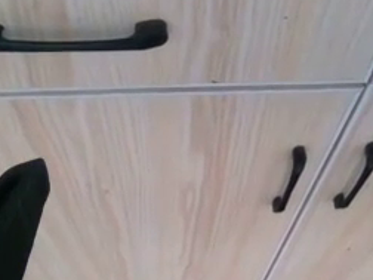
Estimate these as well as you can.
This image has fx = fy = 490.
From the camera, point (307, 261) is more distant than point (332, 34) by 39.8 centimetres.
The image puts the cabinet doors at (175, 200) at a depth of 54.8 centimetres.
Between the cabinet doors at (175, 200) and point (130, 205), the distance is 5.1 centimetres.
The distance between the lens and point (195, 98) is 40.1 centimetres.
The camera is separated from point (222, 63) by 36.9 centimetres.
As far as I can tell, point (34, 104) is 39.9 centimetres from the camera.
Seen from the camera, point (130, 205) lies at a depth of 55.3 centimetres.
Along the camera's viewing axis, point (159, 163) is 48.1 centimetres out.
